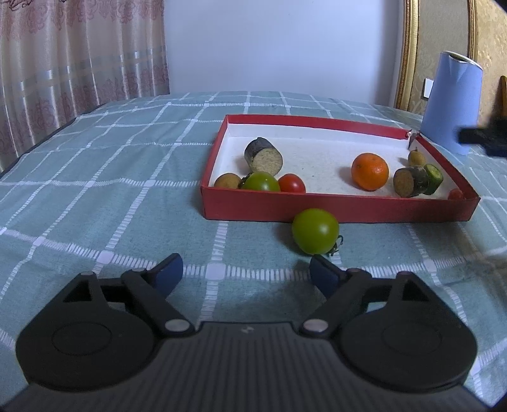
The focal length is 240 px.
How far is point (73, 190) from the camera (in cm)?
23.1
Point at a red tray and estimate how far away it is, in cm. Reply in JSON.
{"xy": [339, 208], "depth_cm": 18.2}
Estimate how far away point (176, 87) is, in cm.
119.4
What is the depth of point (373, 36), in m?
0.756
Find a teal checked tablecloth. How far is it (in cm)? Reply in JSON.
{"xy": [127, 196], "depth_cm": 22.1}
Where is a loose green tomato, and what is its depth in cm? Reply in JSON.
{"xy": [315, 230], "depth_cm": 15.4}
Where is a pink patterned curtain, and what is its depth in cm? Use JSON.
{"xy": [79, 57], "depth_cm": 63.7}
